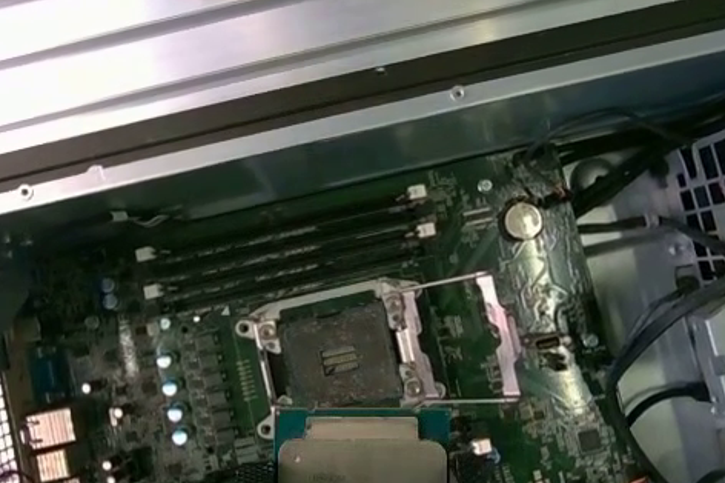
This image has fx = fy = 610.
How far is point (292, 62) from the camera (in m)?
0.36
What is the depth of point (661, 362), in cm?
34.2
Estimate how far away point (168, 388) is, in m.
0.32
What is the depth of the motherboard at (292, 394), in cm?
31.5
